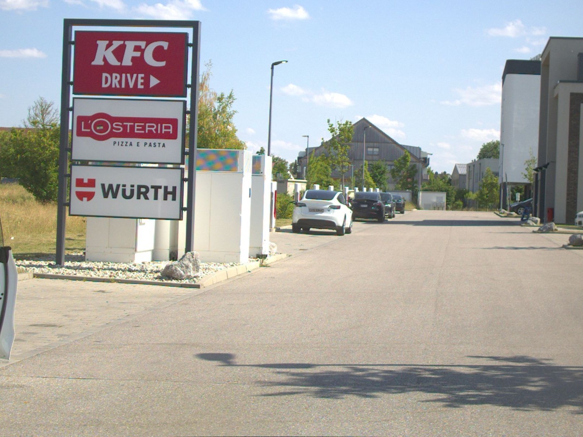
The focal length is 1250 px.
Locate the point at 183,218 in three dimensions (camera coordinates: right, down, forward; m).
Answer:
(-1.86, 0.00, 21.48)

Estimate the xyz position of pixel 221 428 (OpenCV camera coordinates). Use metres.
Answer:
(-0.46, 1.37, 8.20)

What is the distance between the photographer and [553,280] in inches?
852

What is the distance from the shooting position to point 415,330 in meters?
14.2

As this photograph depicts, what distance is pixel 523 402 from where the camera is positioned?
9299 millimetres

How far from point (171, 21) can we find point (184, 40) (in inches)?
15.1

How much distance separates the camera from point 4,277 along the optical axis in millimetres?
9128

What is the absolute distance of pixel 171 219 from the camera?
24.6 m

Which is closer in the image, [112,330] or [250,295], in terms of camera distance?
[112,330]

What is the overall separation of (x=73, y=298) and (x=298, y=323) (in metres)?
4.05

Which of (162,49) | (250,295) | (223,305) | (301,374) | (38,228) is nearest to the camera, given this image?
(301,374)

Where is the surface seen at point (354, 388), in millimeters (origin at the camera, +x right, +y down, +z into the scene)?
(502, 1342, 9965)

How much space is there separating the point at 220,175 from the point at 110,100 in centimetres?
356

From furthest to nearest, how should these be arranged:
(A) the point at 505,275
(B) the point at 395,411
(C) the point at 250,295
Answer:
(A) the point at 505,275 → (C) the point at 250,295 → (B) the point at 395,411

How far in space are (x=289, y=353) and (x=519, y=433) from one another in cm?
398

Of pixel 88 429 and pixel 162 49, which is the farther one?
pixel 162 49

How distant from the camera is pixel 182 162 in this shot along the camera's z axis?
70.3ft

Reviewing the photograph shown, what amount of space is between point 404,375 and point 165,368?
206cm

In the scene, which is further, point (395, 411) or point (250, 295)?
point (250, 295)

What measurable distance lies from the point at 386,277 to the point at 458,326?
7840 millimetres

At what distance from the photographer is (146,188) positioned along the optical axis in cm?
2148

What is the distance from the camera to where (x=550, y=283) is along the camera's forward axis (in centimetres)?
2079

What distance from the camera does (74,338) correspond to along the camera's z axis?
13.1 meters
